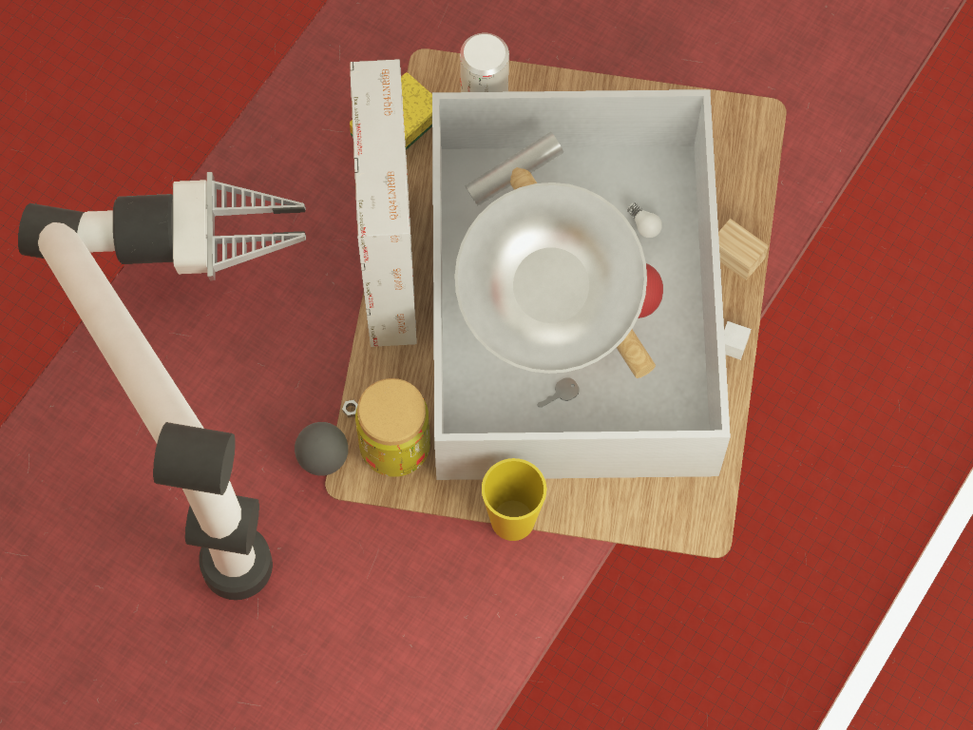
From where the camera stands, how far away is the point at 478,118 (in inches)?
98.75

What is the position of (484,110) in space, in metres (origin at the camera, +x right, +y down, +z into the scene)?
(-0.003, -0.277, 2.492)

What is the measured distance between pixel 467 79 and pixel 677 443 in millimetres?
471

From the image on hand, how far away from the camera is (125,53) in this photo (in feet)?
11.44

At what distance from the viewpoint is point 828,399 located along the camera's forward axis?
10.750ft

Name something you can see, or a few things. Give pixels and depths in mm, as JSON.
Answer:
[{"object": "box", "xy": [383, 201], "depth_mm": 2240}, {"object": "block", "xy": [740, 249], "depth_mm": 2495}]

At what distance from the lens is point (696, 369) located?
2.48m

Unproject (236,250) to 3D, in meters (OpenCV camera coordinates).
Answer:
(-0.269, -0.123, 2.456)

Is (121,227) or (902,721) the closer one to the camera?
(121,227)

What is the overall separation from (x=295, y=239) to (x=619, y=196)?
1.222 feet

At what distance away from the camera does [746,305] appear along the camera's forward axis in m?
2.51

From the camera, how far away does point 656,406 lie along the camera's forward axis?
2.46 m

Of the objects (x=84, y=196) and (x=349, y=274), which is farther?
(x=84, y=196)

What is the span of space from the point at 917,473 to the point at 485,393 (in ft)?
3.25

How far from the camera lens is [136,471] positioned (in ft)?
7.99

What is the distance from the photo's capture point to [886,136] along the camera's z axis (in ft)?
11.27

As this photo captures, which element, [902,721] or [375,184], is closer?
[375,184]

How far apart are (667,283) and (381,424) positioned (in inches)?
15.07
